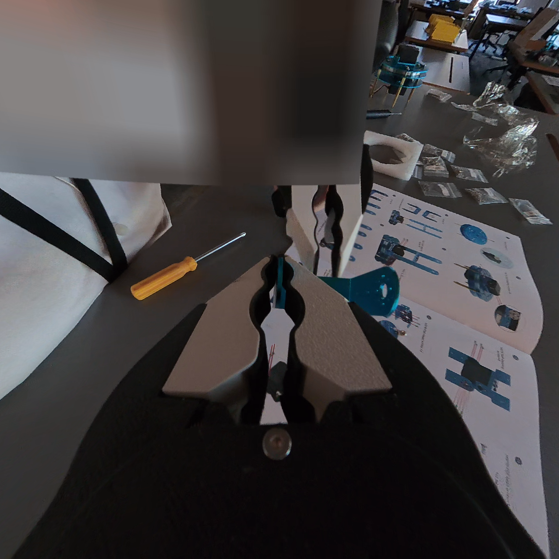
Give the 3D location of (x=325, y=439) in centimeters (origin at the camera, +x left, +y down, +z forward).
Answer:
(-1.0, 3.4, 5.1)

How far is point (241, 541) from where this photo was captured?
0.04 m

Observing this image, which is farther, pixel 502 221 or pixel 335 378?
pixel 502 221

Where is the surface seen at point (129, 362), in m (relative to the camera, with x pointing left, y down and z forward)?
(0.136, 0.075, 0.219)

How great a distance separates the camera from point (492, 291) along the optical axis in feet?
0.92

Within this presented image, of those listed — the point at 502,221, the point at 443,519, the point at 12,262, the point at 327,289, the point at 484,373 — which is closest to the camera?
the point at 443,519

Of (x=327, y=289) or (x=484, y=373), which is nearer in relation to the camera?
(x=327, y=289)

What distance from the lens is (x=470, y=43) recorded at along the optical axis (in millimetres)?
4520

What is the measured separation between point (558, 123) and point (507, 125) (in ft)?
0.61

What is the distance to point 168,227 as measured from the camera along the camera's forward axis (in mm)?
319

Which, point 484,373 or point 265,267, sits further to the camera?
point 484,373

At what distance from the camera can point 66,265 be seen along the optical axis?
21.5 cm

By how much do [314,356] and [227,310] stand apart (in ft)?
0.12

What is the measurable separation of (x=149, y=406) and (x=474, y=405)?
0.922 ft

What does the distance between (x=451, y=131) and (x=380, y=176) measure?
298mm

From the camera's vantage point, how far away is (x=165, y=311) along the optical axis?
249 millimetres

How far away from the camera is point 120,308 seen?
24.7 centimetres

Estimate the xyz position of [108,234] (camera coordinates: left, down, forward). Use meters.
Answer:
(0.176, -0.046, 0.245)

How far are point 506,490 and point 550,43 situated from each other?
5316 millimetres

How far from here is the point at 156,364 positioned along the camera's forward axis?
0.236 feet

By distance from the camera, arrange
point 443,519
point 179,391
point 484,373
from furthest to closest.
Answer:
point 484,373 > point 179,391 > point 443,519

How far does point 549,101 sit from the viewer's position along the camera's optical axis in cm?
199.1

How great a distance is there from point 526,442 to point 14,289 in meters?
0.44
